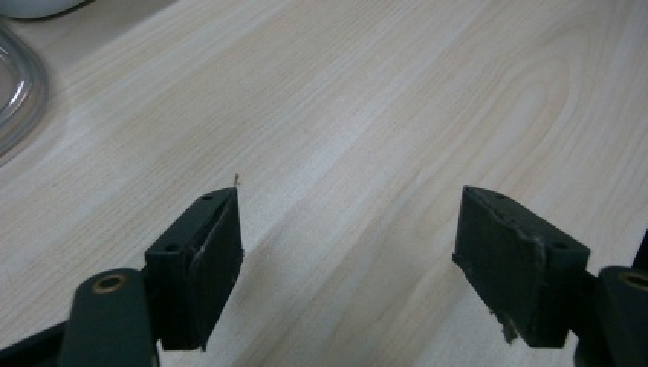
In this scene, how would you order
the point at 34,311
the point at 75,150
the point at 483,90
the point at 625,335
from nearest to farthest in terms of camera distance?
1. the point at 625,335
2. the point at 34,311
3. the point at 75,150
4. the point at 483,90

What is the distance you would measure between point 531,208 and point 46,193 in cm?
19.1

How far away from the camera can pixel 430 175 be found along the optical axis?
137mm

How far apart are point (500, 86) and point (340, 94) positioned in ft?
0.255

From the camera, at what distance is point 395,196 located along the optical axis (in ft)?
0.435

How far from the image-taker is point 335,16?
0.173m

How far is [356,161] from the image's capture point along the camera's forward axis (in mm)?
138

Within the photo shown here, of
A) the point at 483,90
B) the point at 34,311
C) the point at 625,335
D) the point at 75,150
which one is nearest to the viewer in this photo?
the point at 625,335

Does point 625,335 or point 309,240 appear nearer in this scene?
point 625,335

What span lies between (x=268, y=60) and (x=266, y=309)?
11.3cm

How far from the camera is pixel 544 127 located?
0.489ft

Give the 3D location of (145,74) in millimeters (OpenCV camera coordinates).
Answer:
(-83, -51, 153)

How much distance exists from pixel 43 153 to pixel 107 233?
0.158ft

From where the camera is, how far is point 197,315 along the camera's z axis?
68 millimetres

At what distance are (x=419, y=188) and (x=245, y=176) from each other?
0.070 m

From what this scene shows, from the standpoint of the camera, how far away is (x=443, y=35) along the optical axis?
0.170 meters

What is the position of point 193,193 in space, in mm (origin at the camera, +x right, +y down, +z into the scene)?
(-51, 4, 130)

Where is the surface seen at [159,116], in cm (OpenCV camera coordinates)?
(-7.2, -2.9, 14.4)

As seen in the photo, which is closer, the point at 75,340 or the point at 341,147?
the point at 75,340

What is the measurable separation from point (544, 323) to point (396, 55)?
13.5 cm

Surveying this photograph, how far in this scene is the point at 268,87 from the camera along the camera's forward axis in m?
0.153

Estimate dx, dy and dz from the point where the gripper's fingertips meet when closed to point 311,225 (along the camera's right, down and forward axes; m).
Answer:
(-0.015, 0.008, 0.013)

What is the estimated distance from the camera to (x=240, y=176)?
0.134 meters

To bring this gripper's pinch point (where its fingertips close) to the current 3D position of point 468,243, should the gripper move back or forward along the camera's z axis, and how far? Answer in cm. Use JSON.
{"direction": "back", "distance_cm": 3.2}

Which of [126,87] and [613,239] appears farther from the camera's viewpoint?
[126,87]

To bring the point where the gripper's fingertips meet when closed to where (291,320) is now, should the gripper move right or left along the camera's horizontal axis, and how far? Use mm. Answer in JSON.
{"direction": "left", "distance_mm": 21}

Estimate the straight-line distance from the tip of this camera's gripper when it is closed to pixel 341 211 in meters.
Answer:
0.016
